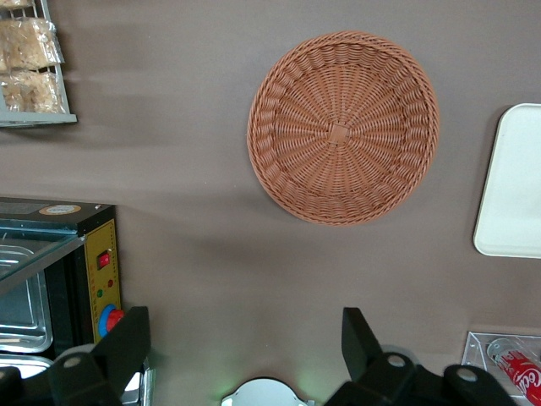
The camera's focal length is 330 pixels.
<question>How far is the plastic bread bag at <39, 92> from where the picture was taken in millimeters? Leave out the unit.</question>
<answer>519</answer>
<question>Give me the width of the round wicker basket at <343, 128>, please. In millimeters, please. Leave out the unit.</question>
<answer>289</answer>
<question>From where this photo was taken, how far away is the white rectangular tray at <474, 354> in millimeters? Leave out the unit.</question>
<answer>660</answer>
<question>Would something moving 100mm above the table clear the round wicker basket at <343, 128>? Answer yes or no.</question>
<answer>Yes.</answer>
